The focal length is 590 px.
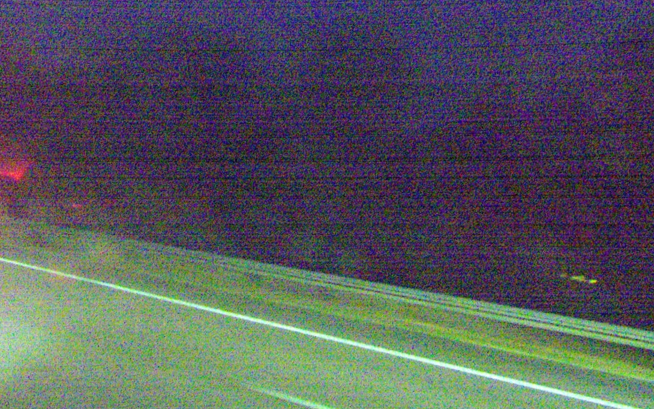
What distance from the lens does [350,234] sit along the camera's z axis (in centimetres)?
2300

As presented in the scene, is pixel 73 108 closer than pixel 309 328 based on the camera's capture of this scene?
No

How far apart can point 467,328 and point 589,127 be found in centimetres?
882

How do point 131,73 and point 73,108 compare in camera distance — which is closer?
point 131,73

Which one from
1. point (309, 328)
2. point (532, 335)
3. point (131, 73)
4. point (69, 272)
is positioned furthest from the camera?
point (131, 73)

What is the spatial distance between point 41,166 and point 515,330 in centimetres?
2106

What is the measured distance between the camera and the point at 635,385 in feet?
34.6

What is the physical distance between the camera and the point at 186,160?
2715 cm

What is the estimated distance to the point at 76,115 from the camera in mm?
26273

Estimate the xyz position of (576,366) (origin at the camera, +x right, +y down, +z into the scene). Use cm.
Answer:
(425, 270, 1099)

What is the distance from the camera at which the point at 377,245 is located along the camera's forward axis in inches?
814

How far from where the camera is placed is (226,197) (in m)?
21.5

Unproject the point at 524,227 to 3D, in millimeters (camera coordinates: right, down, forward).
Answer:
(5901, 684, 19154)

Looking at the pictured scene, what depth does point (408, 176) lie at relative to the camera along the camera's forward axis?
22.4m

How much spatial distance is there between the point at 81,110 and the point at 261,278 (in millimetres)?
14863

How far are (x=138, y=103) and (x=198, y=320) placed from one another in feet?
57.1

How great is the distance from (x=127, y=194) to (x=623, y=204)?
17559 millimetres

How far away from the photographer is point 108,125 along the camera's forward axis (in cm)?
2367

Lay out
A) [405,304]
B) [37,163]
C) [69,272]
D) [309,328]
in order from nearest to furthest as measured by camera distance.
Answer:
[309,328] → [69,272] → [405,304] → [37,163]

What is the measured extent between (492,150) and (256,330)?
15470 millimetres

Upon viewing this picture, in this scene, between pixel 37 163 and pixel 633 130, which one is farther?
pixel 37 163

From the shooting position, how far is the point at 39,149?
25879 millimetres

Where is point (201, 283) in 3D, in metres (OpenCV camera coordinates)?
(-3.08, 1.86, 14.20)
